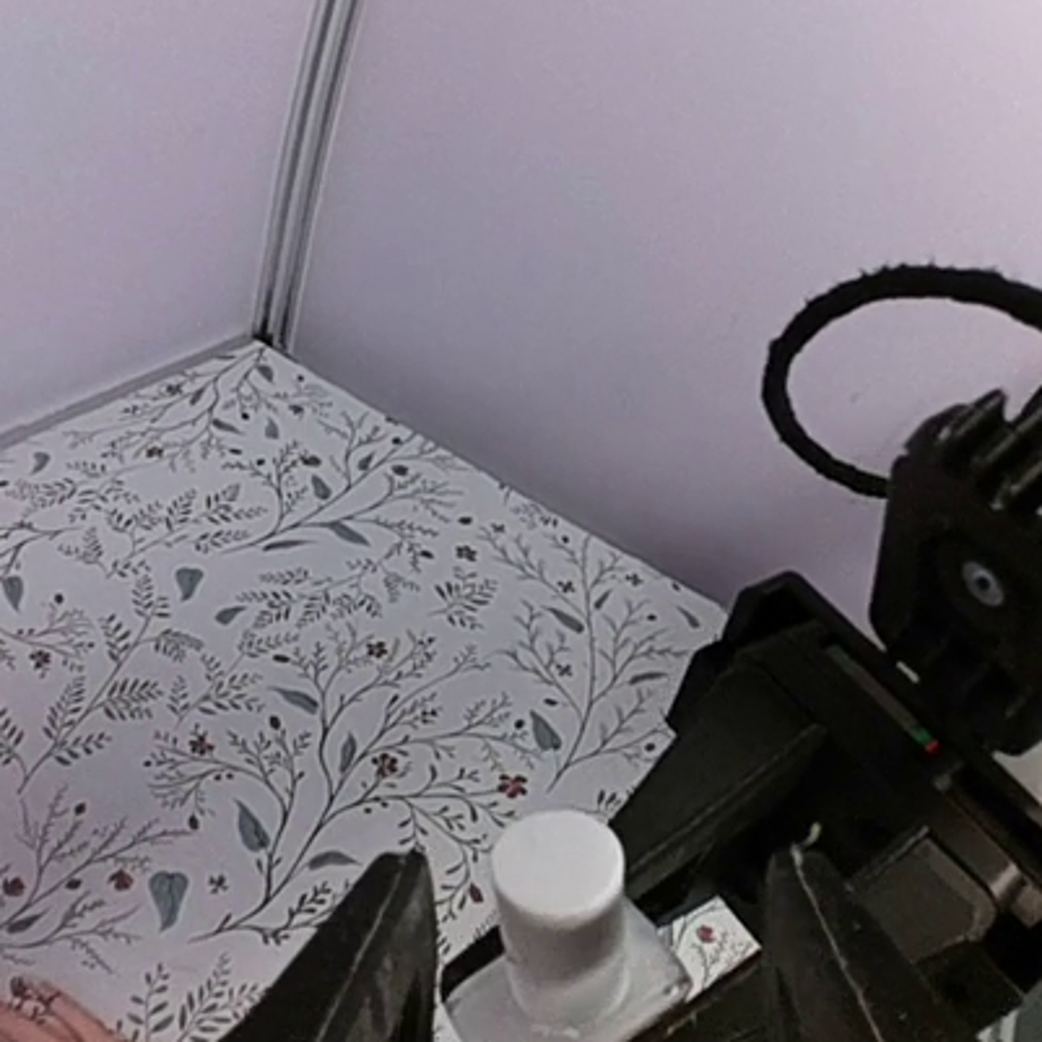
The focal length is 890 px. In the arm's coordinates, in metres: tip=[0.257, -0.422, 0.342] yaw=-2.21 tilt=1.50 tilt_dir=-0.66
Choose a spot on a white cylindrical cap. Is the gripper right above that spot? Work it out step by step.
White cylindrical cap: at (557, 861)
Spot straight below the gripper: (584, 916)
Error right in the image ≈ -0.004 m
Error up in the image ≈ 0.004 m
Image right, in the arm's axes = (cos(yaw), sin(yaw)) = (cos(-2.21), sin(-2.21)) = (-0.597, -0.803)
Image up, in the arm's axes = (-sin(yaw), cos(yaw)) = (0.803, -0.597)
Move = error right · image right + error up · image up = -0.004 · (-0.597, -0.803) + 0.004 · (0.803, -0.597) = (0.006, 0.001) m
Target = tip + move = (0.257, -0.422) + (0.006, 0.001) = (0.263, -0.421) m
Distance to move = √(0.006² + 0.001²) = 0.006 m
Lined up (within 0.02 m)? 0.006 < 0.02, so yes
